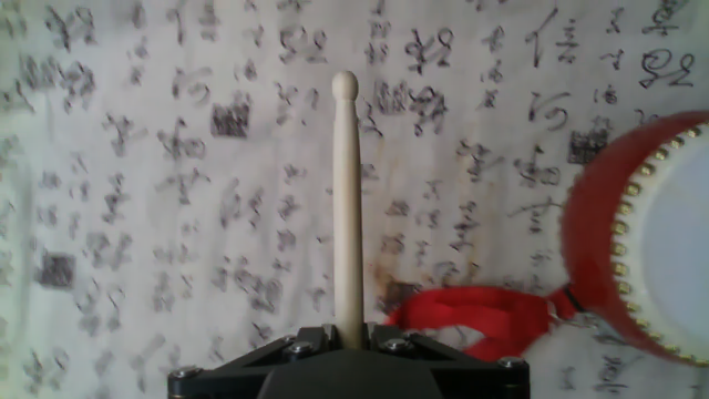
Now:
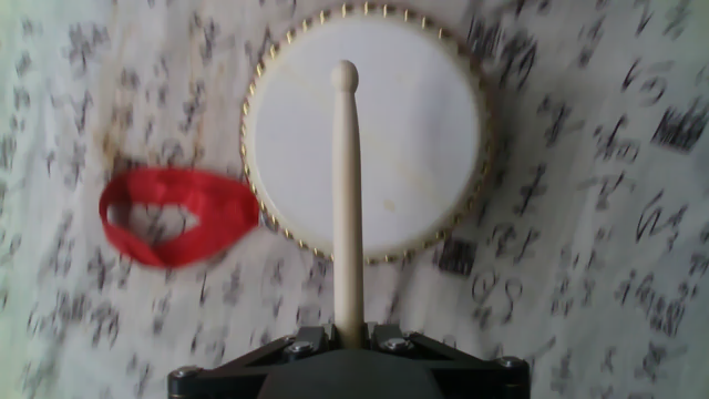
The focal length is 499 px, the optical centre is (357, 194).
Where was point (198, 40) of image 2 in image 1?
[466, 163]
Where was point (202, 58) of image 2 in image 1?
[471, 179]
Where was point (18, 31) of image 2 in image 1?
[281, 178]
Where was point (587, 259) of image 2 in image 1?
out of view
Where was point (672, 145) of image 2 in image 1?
out of view
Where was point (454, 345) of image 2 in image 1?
out of view
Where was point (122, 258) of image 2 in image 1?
hidden
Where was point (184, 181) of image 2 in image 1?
[470, 301]
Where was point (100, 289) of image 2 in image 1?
out of view
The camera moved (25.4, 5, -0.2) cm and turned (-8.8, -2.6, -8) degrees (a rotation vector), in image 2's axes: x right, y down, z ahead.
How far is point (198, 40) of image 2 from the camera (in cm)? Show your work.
In image 1: (466, 163)
Lens distortion: small
With the camera's turn undone = (466, 163) rotated by (8.8, 2.6, 8) degrees = (501, 102)
Shift in x = 501 - 198 = 303 px
Pixels from centre = 501 - 357 = 144 px
Depth = (focal length * move right - pixels from centre * move ahead) / shift = (499 * 25.4 - 144 * (-0.2)) / 303 = (12674.6 - (-28.8)) / 303 = 12703.4 / 303 = 41.9 cm
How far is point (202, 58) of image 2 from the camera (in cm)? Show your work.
In image 1: (471, 179)
Lens distortion: small
With the camera's turn undone = (471, 179) rotated by (8.8, 2.6, 8) degrees = (503, 119)
Shift in x = 503 - 202 = 301 px
Pixels from centre = 503 - 357 = 146 px
Depth = (focal length * move right - pixels from centre * move ahead) / shift = (499 * 25.4 - 146 * (-0.2)) / 301 = (12674.6 - (-29.2)) / 301 = 12703.8 / 301 = 42.2 cm
